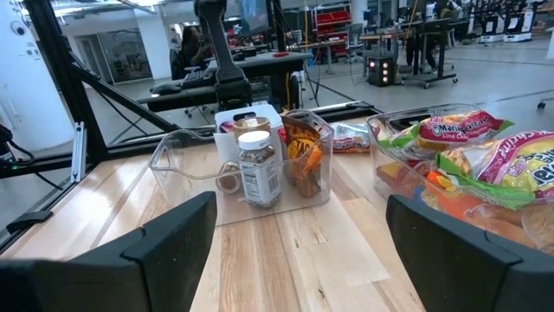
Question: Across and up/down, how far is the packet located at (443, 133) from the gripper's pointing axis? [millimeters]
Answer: You'd move 189 millimetres right and 34 millimetres down.

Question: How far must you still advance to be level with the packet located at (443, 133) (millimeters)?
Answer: Approx. 229 millimetres.

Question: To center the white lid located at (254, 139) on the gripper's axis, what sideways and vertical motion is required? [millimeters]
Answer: Move 42 millimetres left and 57 millimetres down.

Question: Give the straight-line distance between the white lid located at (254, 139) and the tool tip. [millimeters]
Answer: Something like 282 millimetres.

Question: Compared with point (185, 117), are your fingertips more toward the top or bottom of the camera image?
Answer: The fingertips are closer to the bottom edge than point (185, 117).

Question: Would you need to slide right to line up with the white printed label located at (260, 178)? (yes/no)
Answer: no

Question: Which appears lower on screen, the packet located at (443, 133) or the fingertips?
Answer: The fingertips are lower in the picture.

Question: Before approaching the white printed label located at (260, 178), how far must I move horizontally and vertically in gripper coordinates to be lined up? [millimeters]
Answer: You'd move 34 millimetres left and 106 millimetres down.

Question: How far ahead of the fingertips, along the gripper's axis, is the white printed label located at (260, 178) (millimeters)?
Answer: Close to 254 millimetres.

